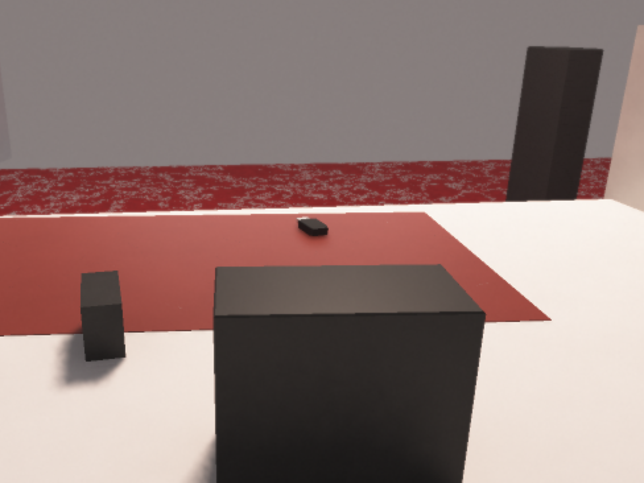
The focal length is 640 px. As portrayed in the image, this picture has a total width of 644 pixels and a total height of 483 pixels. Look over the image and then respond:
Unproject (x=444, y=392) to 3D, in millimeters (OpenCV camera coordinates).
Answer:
(46, 57, 246)

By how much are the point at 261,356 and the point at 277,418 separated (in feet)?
0.089

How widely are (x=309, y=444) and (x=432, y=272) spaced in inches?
3.44

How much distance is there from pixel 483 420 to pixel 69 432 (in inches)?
7.74

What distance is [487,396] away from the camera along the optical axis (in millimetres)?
336

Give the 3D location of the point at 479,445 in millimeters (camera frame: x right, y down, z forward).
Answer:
(71, 93, 295)

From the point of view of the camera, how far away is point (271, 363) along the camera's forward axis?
0.762 ft

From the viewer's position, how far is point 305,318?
22.9 cm

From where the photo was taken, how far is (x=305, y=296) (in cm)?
24.4

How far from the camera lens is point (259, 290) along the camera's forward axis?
24.7cm

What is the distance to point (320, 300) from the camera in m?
0.241

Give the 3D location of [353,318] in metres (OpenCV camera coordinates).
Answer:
(0.011, 0.028, 0.231)

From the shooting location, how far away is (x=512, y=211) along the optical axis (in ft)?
2.266

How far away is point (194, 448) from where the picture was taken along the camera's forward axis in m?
0.280

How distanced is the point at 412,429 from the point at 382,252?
304 millimetres

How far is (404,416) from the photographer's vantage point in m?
0.247
